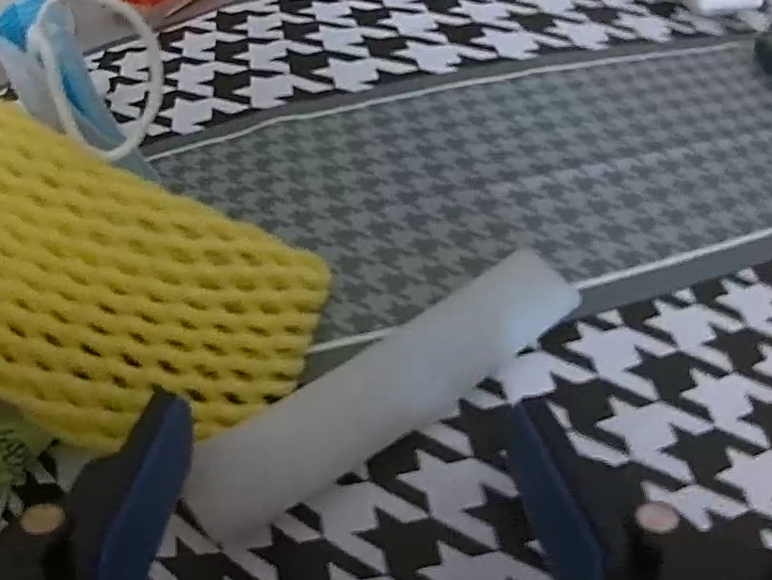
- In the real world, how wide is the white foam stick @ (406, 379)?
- About 2.1 centimeters across.
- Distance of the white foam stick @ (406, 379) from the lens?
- Close to 12.9 centimeters.
